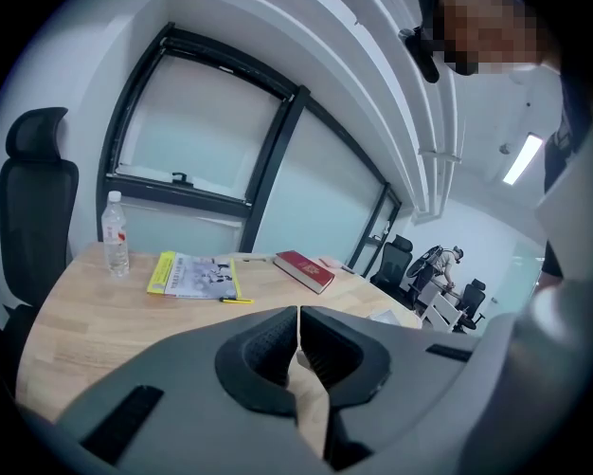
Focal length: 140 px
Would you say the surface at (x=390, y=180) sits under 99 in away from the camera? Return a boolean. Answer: True
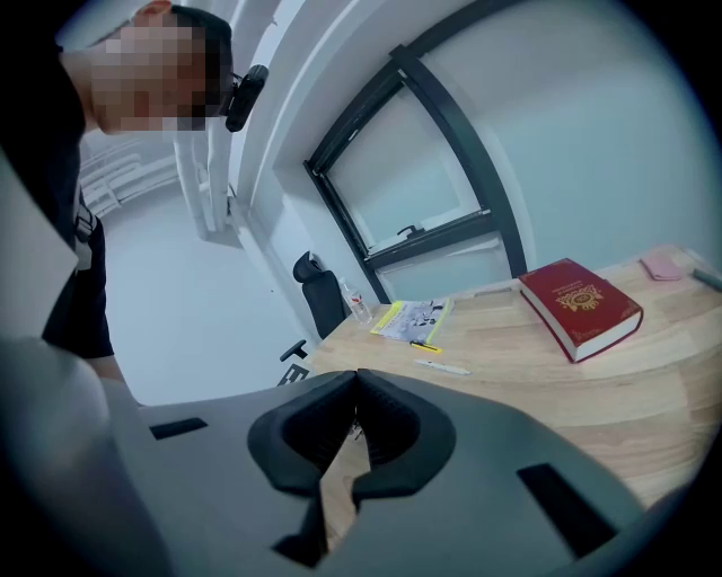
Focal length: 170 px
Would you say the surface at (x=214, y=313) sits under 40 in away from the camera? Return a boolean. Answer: False
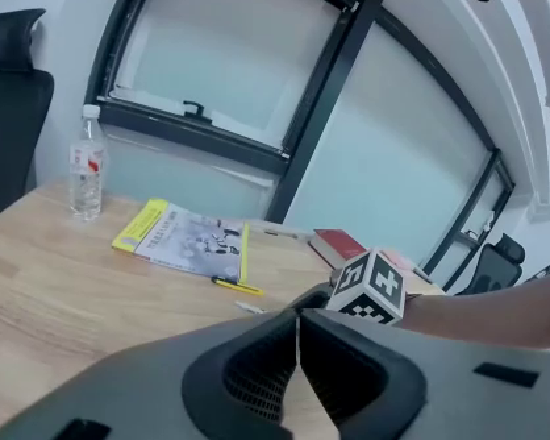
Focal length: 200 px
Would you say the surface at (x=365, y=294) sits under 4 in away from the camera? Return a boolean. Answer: False
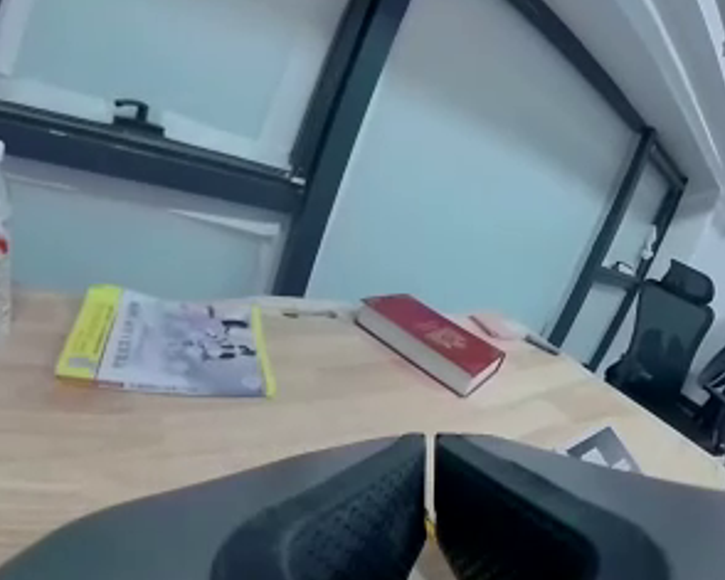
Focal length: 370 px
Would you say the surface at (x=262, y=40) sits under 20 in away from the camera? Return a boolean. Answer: False
